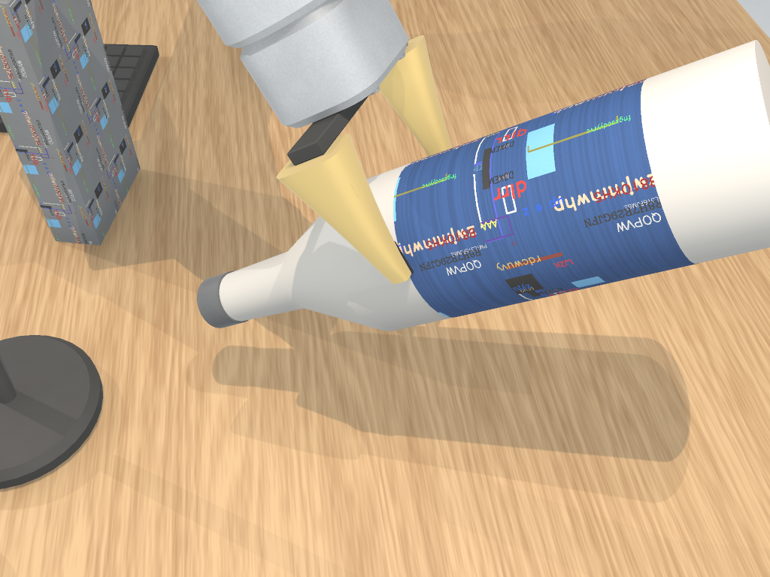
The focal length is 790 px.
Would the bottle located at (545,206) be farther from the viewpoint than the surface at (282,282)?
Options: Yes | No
No
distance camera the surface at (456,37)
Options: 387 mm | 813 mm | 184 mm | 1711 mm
813 mm
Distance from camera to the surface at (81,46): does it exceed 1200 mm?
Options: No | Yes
No
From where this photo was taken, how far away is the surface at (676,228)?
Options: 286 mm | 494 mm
286 mm
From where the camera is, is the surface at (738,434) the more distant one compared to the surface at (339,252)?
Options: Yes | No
Yes
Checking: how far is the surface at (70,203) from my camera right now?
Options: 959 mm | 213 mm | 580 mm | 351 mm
580 mm
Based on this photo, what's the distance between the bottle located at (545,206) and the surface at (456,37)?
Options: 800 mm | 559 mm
559 mm
